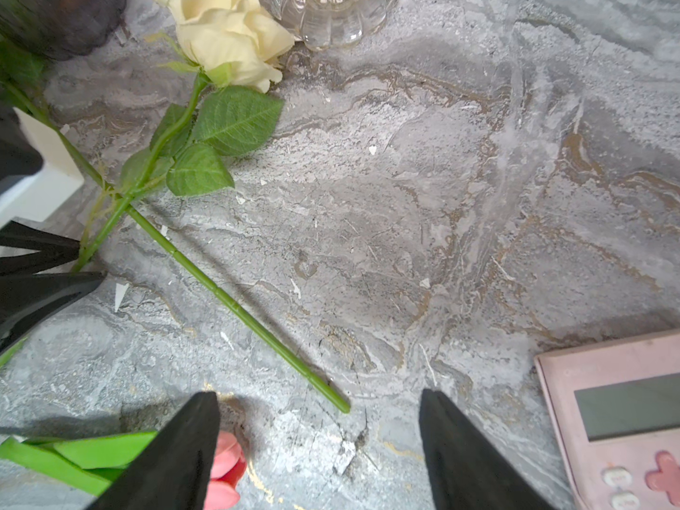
Q1. If the end effector should aim straight at the tulip, what in-plane move is needed? Tell me briefly.
A1. 5.2 centimetres to the left and 9.3 centimetres down should do it.

Q2. Does the pink calculator sit on the left-hand side of the gripper in this picture?
A2. no

Q3. depth from camera for the tulip
Tell me briefly.
A3. It's roughly 16.7 centimetres from the lens.

Q4. How far is it, along the gripper's heading, from the fingertips to the pink calculator? Tell me briefly.
A4. Roughly 3.9 centimetres ahead of the tips.

Q5. To aim at the pink calculator, must I shift up or down in what my camera sees? Tell me briefly.
A5. Go down to aim at the pink calculator.

